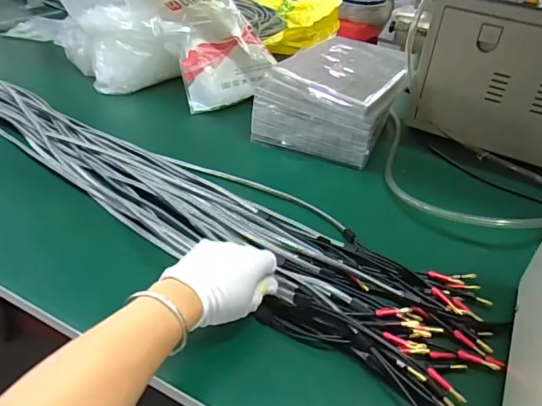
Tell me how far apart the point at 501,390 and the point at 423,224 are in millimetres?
288

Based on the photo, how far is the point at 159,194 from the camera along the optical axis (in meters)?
0.643

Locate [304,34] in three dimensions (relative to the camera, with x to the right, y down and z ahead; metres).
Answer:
(0.102, -0.508, 1.305)

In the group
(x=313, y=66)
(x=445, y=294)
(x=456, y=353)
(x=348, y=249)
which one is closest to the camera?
(x=456, y=353)

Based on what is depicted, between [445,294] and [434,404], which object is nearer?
[434,404]

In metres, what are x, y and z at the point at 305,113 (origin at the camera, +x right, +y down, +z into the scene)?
(0.061, -0.156, 0.756)

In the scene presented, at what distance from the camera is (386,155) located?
79.1cm

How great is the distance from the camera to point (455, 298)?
20.38 inches

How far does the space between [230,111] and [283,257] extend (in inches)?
18.02

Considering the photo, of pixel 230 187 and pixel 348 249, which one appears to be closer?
pixel 348 249

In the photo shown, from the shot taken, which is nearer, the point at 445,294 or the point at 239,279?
the point at 239,279

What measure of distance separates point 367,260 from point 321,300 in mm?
119

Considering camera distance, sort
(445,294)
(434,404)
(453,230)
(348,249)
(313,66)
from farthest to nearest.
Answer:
1. (313,66)
2. (453,230)
3. (348,249)
4. (445,294)
5. (434,404)

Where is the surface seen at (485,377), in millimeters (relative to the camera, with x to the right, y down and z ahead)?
(222, 181, 436)

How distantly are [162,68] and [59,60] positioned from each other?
52.6 centimetres

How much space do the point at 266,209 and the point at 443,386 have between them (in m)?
0.325

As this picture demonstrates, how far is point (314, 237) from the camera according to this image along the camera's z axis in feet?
1.936

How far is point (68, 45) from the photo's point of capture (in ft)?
3.418

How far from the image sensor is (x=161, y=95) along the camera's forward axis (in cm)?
94.5

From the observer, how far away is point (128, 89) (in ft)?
3.087

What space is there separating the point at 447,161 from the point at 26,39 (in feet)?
3.757

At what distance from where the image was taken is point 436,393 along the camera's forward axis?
16.09 inches

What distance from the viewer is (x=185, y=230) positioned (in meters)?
0.590
